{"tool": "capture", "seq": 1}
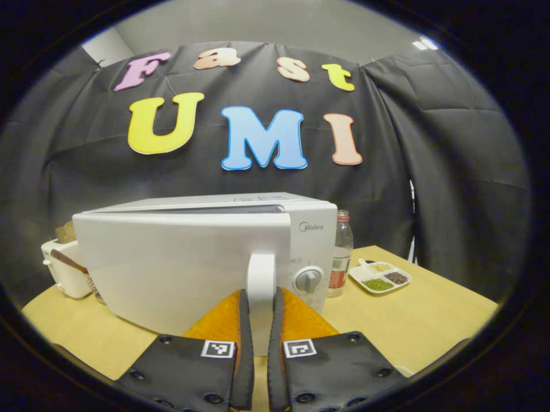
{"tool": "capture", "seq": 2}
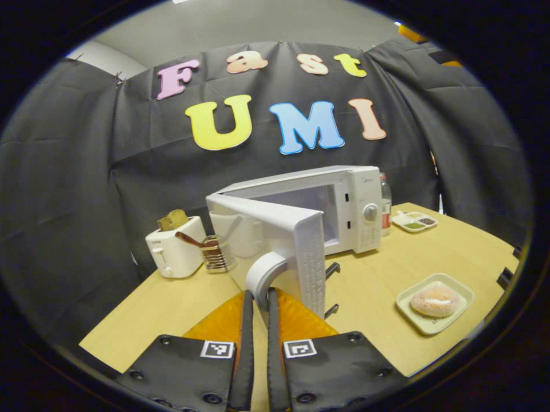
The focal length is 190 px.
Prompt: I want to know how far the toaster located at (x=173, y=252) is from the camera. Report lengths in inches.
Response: 18.4

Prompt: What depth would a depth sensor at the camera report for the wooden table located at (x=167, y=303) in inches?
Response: 14.0

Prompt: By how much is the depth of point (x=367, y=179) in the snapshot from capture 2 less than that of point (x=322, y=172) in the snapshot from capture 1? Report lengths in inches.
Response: 15.5

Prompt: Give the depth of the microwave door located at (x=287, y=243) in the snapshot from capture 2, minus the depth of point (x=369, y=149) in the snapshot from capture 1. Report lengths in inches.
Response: -28.6

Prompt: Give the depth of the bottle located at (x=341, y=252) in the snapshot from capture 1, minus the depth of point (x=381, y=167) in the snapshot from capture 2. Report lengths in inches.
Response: -22.4

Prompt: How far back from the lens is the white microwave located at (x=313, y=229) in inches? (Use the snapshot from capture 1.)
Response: 9.4

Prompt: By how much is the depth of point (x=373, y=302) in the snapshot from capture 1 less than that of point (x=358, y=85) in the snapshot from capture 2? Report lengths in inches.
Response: 21.2

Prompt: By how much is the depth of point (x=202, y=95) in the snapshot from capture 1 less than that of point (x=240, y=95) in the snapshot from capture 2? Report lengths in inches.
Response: 7.0

